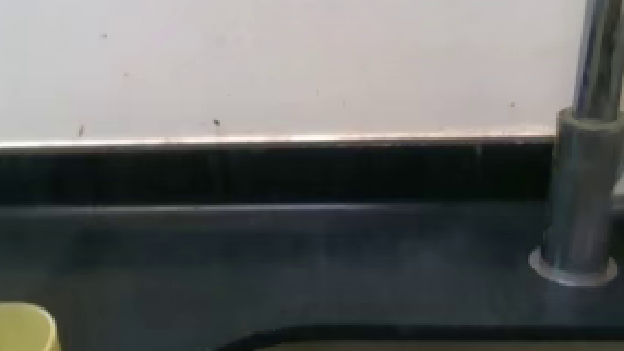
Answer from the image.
The nearer to the camera, of the spot at (x=180, y=299) and the spot at (x=269, y=188), is the spot at (x=180, y=299).
Taking depth into account, the spot at (x=374, y=216) and the spot at (x=180, y=299) are 0.155 m apart.
From the viewpoint of this photo, the spot at (x=489, y=188) is 0.509 m away.
Seen from the camera, the spot at (x=374, y=216) lies at a depth of 0.500 m.
